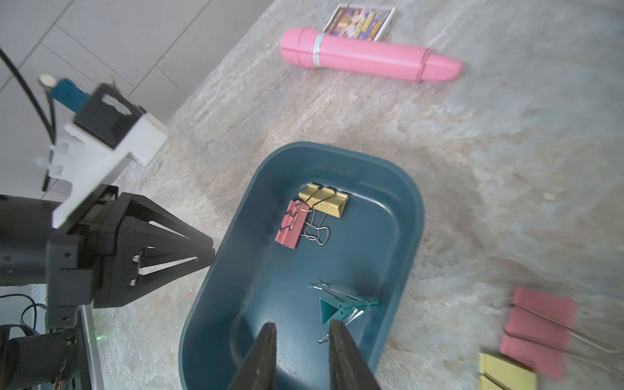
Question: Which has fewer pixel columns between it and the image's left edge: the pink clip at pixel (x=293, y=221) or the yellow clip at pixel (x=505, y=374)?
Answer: The pink clip.

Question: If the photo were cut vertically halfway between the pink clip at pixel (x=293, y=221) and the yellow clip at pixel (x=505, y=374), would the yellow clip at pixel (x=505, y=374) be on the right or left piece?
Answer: Right.

